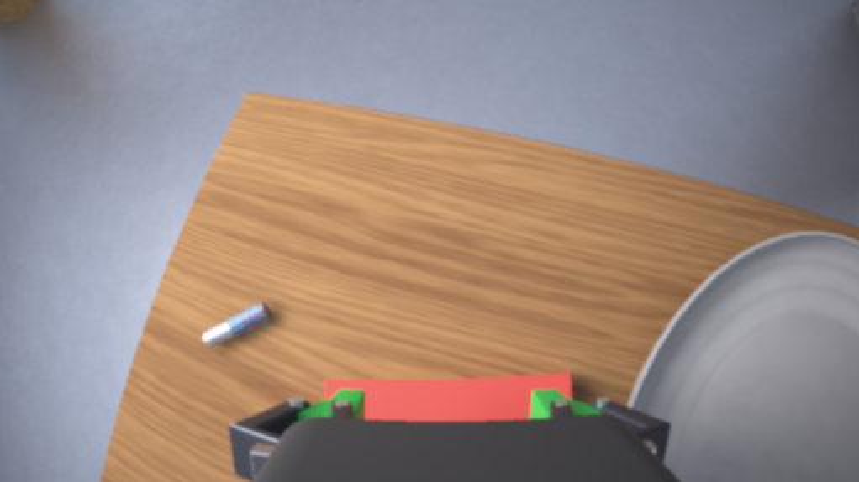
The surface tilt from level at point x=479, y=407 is 0 deg.
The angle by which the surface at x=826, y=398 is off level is 0 deg.
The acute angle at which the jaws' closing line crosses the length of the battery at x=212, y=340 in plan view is 27 deg.
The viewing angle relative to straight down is 20 deg.
